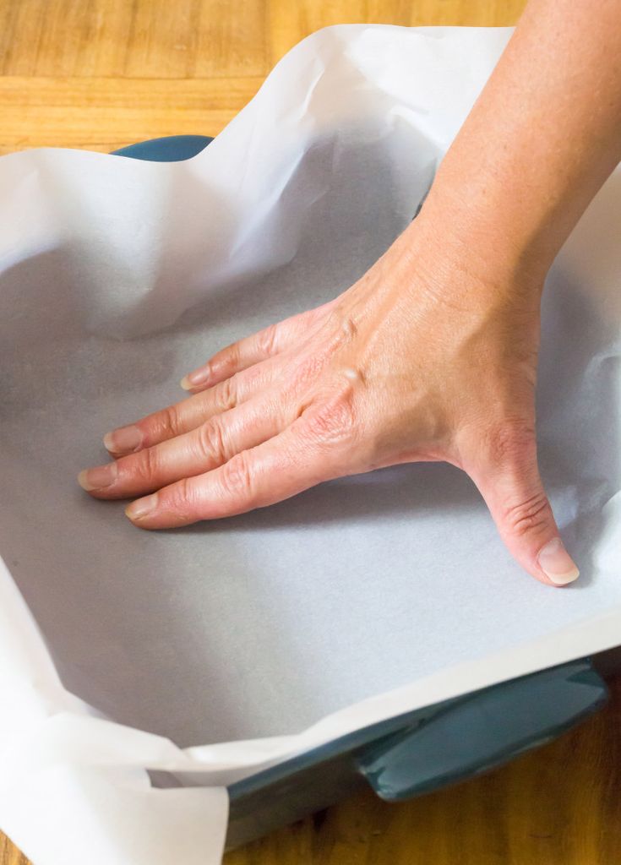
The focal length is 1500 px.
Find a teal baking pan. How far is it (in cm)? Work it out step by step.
Pixel: (416, 731)
Opposite edges: (131, 145), (442, 784)
Apparent size = √((442 − 131)² + (784 − 145)²) = 711 px
Actual size ≈ 28.0 cm
Depth = focal length × actual size / apparent size = 1500 × 28.0 / 711 = 59.1 cm
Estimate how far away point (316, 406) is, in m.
0.70
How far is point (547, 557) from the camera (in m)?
0.68
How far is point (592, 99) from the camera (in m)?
0.59
